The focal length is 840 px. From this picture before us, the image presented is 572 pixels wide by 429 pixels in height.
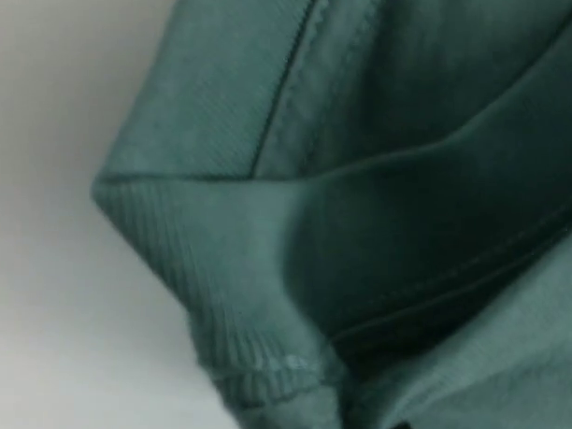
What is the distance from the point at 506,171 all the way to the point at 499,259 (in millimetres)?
15

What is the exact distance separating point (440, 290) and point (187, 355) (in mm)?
45

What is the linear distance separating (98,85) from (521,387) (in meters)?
0.090

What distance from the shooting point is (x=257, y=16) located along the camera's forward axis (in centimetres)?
13.4

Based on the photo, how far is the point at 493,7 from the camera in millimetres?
138

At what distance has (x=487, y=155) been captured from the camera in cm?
14.4

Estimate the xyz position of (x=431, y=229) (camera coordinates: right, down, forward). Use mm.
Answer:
(25, 3, 145)

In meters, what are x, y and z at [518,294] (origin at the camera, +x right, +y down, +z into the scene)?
(0.040, 0.014, 0.144)

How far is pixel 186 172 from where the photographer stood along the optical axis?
0.444 feet

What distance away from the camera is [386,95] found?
139 millimetres

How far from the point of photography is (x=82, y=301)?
0.140m

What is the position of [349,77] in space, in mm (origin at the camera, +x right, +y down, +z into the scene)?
(10, -22, 137)

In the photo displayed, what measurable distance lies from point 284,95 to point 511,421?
7.1cm

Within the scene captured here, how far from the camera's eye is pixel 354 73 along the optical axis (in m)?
0.137

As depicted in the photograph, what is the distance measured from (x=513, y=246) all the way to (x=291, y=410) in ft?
0.192

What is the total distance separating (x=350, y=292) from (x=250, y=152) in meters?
0.029

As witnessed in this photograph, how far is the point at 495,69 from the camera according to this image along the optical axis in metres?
0.141

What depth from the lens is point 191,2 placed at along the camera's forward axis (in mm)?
132
